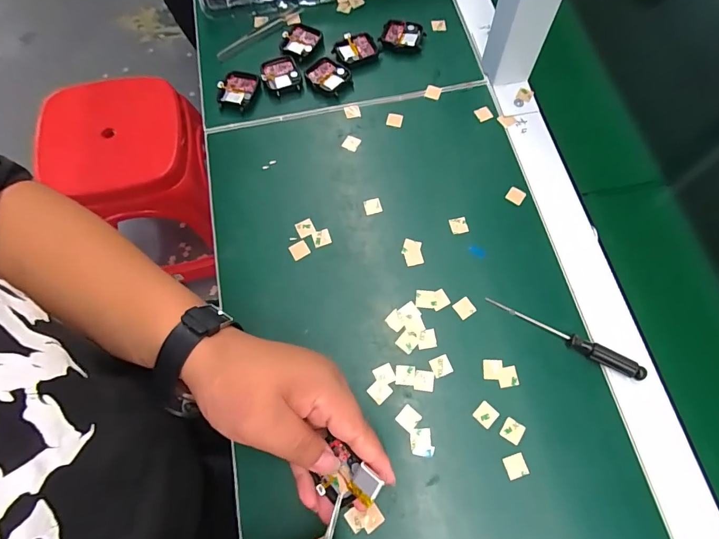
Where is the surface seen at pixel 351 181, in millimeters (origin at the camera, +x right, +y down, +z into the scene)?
(-7, -85, 390)

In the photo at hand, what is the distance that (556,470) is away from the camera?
282mm

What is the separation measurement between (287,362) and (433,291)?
143 mm

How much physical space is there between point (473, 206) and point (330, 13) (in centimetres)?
30.2

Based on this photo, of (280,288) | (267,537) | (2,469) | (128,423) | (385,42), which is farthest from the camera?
(385,42)

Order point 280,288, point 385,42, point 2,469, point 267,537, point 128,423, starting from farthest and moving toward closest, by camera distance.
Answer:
point 385,42 > point 280,288 > point 267,537 > point 128,423 > point 2,469

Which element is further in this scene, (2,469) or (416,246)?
(416,246)

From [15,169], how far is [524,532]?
463mm

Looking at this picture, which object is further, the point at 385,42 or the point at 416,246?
the point at 385,42

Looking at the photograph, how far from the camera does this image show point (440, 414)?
0.31 m

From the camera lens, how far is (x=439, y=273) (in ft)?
1.14

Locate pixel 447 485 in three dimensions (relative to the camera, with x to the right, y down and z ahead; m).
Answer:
(0.066, 0.161, 0.288)

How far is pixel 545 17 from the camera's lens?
35.0 centimetres

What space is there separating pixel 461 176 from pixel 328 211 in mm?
133

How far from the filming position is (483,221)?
365mm

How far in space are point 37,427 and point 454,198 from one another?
33.3 cm

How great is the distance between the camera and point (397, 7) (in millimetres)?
464

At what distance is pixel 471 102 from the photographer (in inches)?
16.32

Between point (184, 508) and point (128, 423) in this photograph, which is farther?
point (184, 508)

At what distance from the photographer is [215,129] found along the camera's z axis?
42.1 centimetres

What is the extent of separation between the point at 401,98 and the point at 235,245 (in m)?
0.23

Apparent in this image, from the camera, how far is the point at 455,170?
0.39 metres

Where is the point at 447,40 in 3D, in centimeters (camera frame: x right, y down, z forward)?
(10.1, -25.9, 45.1)
